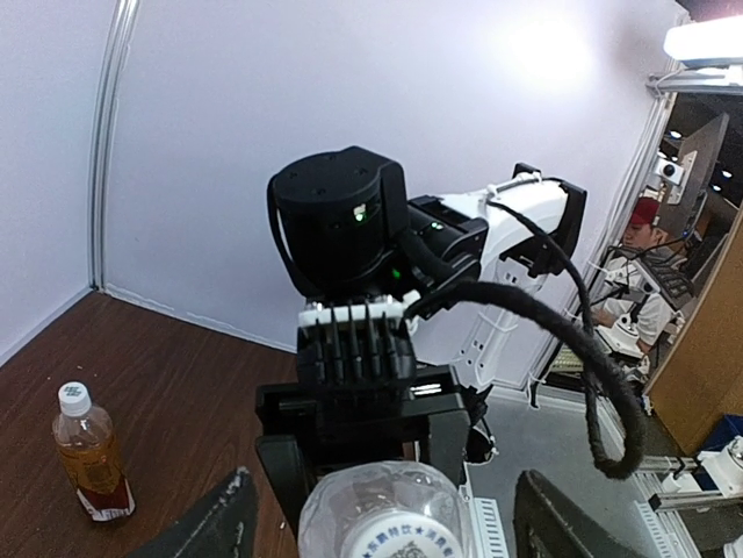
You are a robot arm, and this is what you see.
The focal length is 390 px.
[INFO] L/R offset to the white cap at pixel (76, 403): left: 27.4 cm
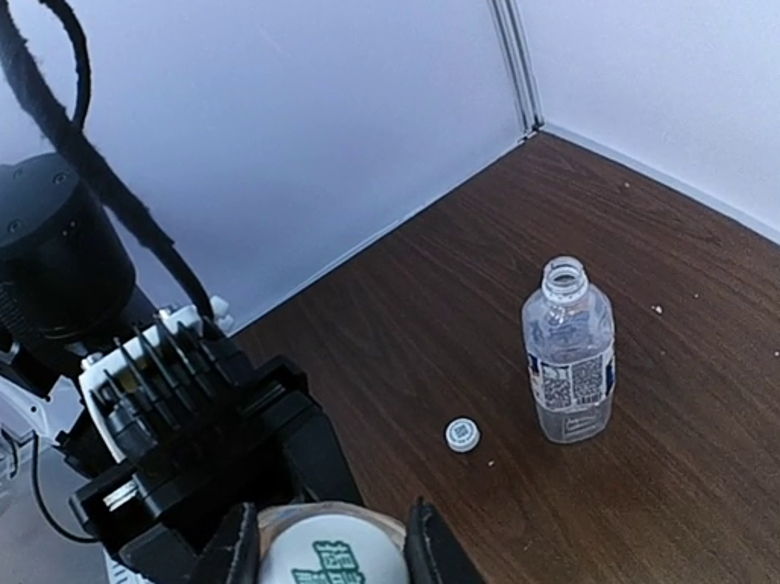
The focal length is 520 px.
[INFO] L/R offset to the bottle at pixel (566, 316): right: 15.7 cm
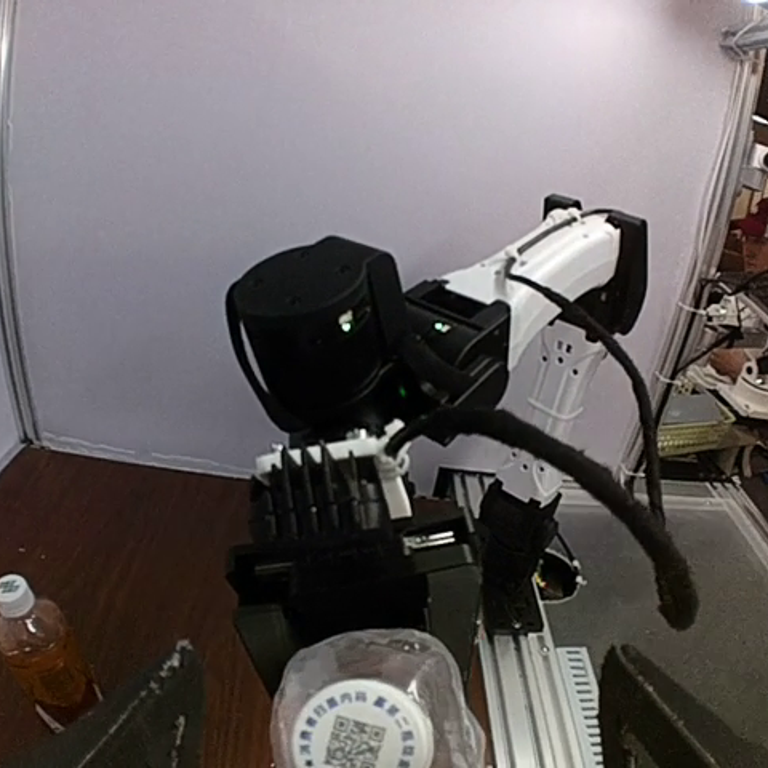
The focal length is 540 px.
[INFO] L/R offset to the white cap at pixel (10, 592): left: 28.3 cm
